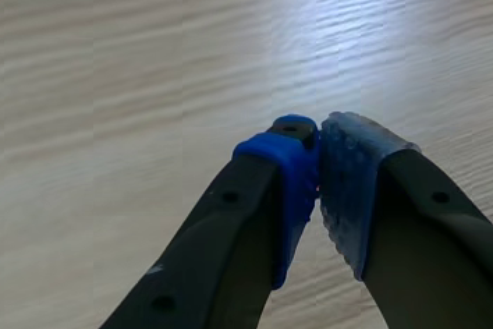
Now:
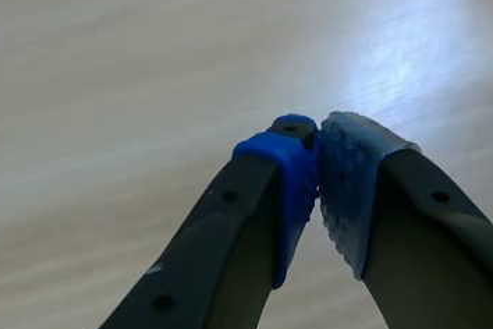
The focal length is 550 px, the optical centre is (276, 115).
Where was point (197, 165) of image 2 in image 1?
out of view
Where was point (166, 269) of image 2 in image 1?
on the gripper
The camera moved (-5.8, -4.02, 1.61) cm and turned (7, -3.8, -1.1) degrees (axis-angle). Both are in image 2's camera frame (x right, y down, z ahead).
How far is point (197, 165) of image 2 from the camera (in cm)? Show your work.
Match in image 1: out of view, so can't triangulate
Depth by eye ≈ 21.0 cm
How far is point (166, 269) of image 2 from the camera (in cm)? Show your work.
Match in image 1: it moves with the camera, so can't triangulate
Depth by eye ≈ 7.7 cm
